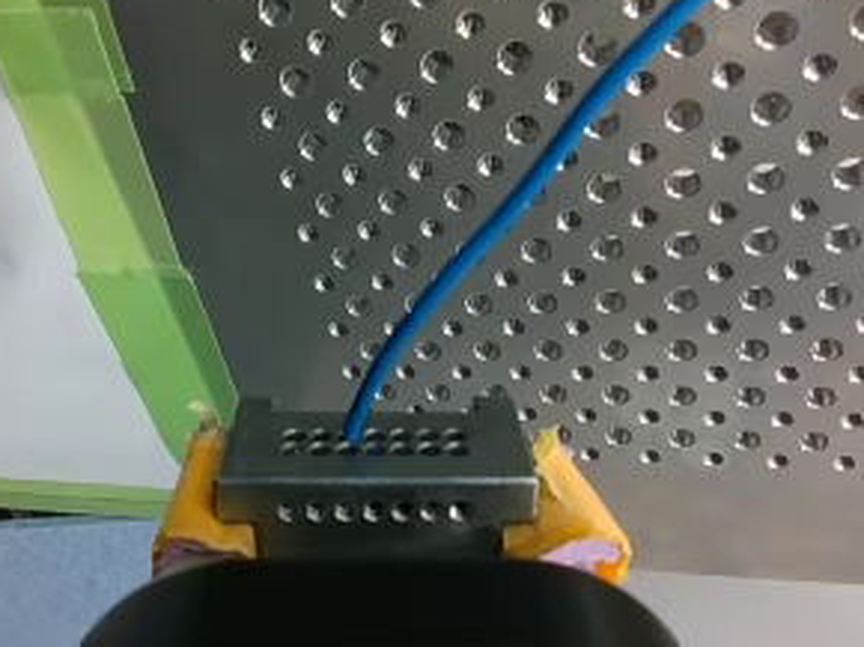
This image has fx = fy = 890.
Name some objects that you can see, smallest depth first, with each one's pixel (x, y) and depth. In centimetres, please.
1. green tape: [96, 222]; 30.6 cm
2. green tape: [159, 326]; 33.5 cm

